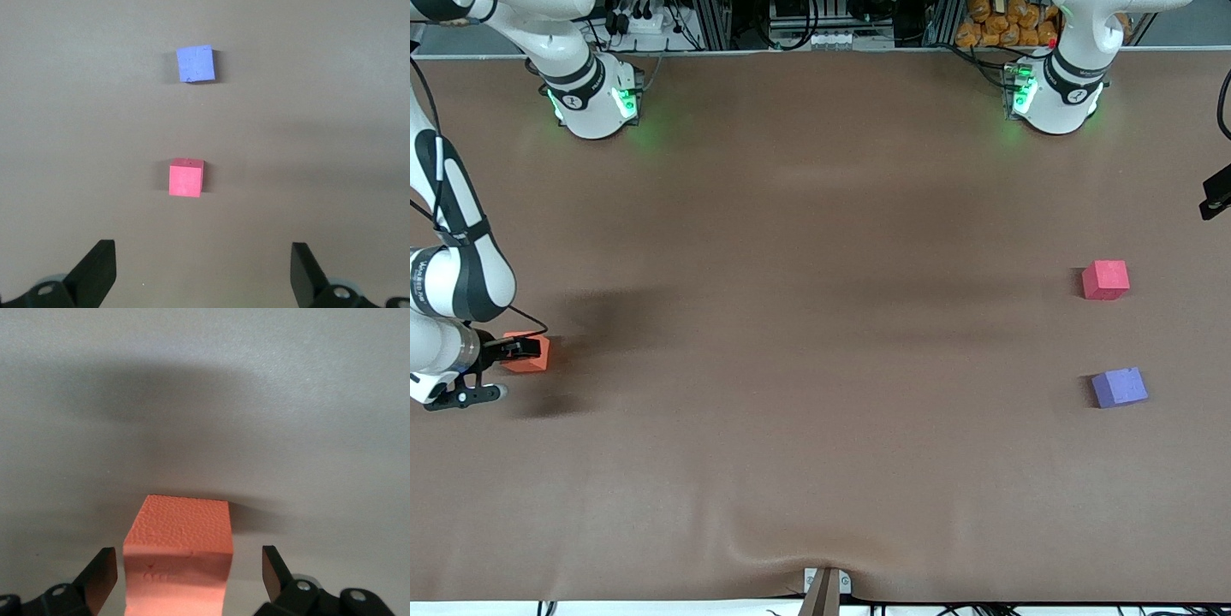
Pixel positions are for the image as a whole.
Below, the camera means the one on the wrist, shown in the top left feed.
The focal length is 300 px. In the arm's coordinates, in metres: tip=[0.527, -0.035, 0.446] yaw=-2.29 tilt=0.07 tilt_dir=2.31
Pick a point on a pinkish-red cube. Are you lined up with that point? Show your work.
Pinkish-red cube: at (185, 178)
Spot straight below the gripper: (219, 141)
Gap right in the picture: about -0.064 m
Gap up in the picture: about -0.061 m
Picture right, in the arm's axes = (cos(yaw), sin(yaw)) = (cos(-2.29), sin(-2.29)) = (-0.659, -0.752)
Picture up, in the arm's axes = (-sin(yaw), cos(yaw)) = (0.752, -0.659)
Move = gap right * picture right + gap up * picture up = -0.064 * (-0.659, -0.752) + (-0.061) * (0.752, -0.659) = (-0.004, 0.088) m
Target = tip + move = (0.527, -0.035) + (-0.004, 0.088) = (0.523, 0.053) m
Length of the move = sqrt((-0.004)^2 + 0.088^2) = 0.088 m
Lined up (within 0.02 m)? 0.088 >= 0.02, so no
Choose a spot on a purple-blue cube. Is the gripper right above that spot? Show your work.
Purple-blue cube: at (195, 64)
Spot straight below the gripper: (219, 141)
Gap right in the picture: about -0.038 m
Gap up in the picture: about 0.148 m
Picture right, in the arm's axes = (cos(yaw), sin(yaw)) = (cos(-2.29), sin(-2.29)) = (-0.659, -0.752)
Picture up, in the arm's axes = (-sin(yaw), cos(yaw)) = (0.752, -0.659)
Move = gap right * picture right + gap up * picture up = -0.038 * (-0.659, -0.752) + 0.148 * (0.752, -0.659) = (0.136, -0.069) m
Target = tip + move = (0.527, -0.035) + (0.136, -0.069) = (0.663, -0.104) m
Length of the move = sqrt(0.136^2 + (-0.069)^2) = 0.153 m
Lined up (within 0.02 m)? 0.153 >= 0.02, so no
